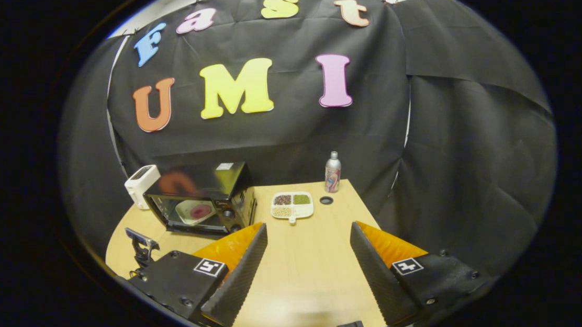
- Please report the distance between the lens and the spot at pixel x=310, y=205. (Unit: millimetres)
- Approximately 594 mm.
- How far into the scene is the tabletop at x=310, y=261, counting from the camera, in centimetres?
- It's 37.8 cm away.
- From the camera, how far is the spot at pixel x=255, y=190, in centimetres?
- Roughly 73.9 cm from the viewpoint.
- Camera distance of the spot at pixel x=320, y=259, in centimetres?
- 38.4 cm from the camera.
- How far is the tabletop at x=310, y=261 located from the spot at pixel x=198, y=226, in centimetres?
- ~38.9 cm
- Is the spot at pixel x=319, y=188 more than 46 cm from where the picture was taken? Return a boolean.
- True
